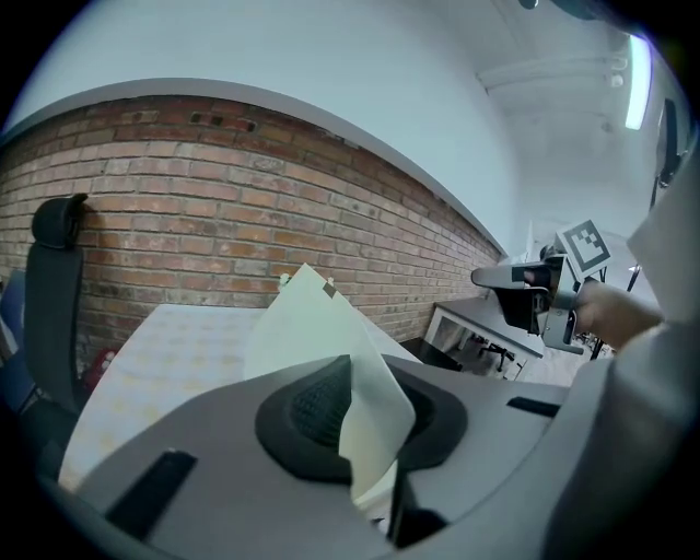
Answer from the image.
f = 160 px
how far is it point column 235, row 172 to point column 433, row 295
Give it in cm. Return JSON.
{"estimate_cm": 132.7}

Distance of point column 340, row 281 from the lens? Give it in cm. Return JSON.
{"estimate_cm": 71.7}

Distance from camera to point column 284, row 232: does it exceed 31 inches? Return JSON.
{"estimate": false}

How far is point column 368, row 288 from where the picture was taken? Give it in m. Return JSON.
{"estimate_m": 0.807}

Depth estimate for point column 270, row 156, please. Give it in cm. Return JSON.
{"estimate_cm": 43.9}

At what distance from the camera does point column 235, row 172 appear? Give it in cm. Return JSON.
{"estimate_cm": 40.2}

